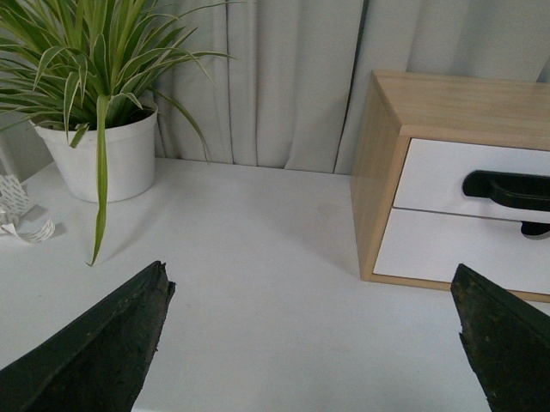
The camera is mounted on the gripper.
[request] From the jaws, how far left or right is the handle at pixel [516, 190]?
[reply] Around 21.8 cm right.
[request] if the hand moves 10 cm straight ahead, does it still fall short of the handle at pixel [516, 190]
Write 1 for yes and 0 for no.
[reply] 1
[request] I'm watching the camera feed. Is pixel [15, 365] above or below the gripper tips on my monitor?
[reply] In the photo, pixel [15, 365] is below the gripper tips.
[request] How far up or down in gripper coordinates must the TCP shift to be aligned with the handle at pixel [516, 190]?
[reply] The gripper should go 7.7 cm down.
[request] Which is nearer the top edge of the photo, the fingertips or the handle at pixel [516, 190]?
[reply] The handle at pixel [516, 190] is nearer the top of the photo than the fingertips.
